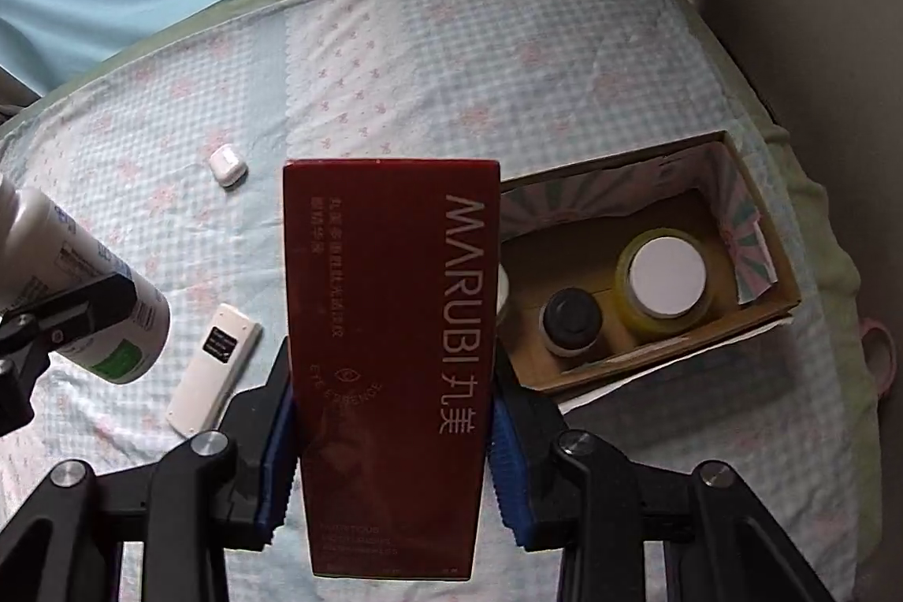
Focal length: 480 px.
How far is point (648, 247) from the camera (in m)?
0.377
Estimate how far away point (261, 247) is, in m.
0.552
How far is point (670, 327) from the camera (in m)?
0.355
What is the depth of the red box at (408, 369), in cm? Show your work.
Physical span ~ 3.9 cm
Edges: (291, 369), (491, 369)
Span in pixels = 491 - 291 = 200 px
Distance from the camera = focal length * physical span / span in pixels = 480 * 3.9 / 200 = 9.4 cm
